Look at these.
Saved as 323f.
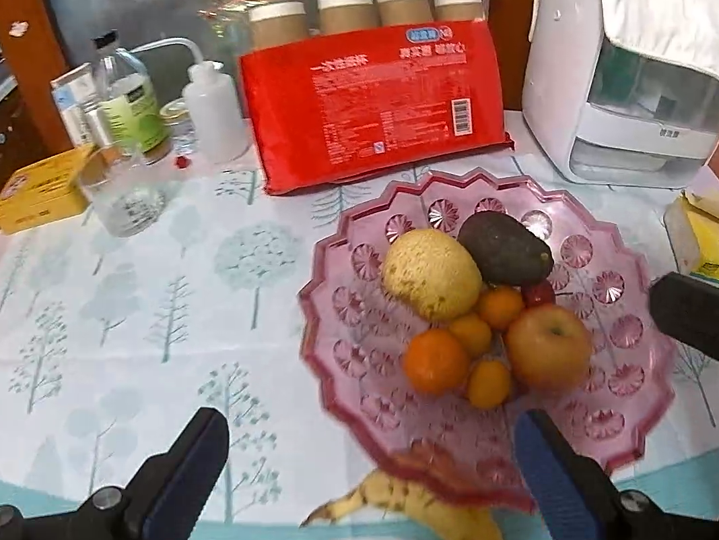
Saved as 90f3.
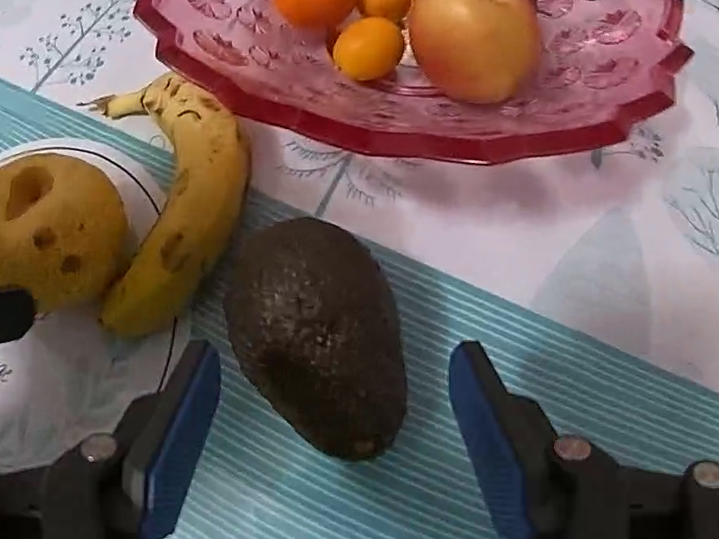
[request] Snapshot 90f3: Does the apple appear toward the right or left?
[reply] Right
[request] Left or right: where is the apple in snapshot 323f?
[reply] Right
